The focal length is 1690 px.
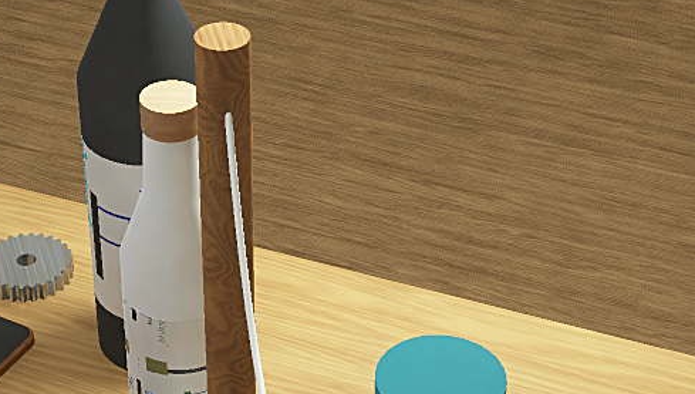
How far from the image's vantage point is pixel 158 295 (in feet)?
2.802

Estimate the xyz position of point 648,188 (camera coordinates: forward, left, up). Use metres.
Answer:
(2.457, -0.438, 0.012)

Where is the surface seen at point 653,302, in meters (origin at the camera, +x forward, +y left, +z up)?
(2.240, -0.405, -0.140)

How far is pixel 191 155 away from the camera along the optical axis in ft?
2.714

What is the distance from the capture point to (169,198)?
836 millimetres

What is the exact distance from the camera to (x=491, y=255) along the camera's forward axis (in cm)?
231.7

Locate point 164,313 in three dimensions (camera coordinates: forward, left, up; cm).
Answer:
(86.0, 9.3, -5.9)

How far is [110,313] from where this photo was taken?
987 millimetres

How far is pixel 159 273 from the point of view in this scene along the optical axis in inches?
33.40

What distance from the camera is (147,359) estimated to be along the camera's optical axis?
88.3 cm

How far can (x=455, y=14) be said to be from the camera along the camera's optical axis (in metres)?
2.867

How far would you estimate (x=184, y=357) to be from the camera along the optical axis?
87.7 cm
